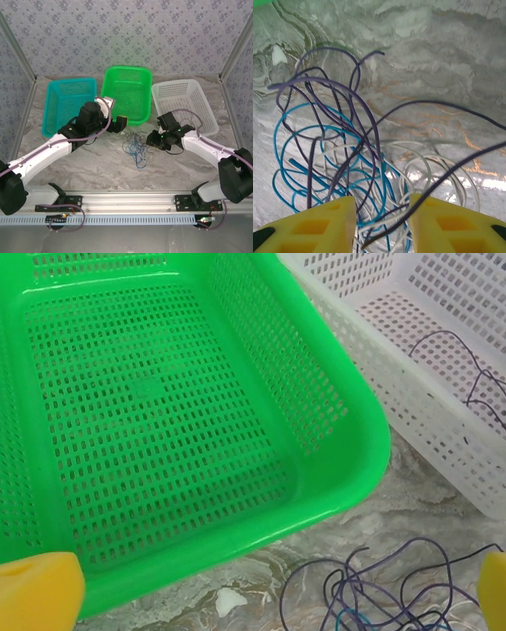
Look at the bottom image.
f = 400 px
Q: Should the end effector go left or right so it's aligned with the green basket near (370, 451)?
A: Right
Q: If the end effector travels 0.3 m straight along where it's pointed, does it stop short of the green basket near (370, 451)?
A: No
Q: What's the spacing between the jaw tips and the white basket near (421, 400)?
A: Around 245 mm
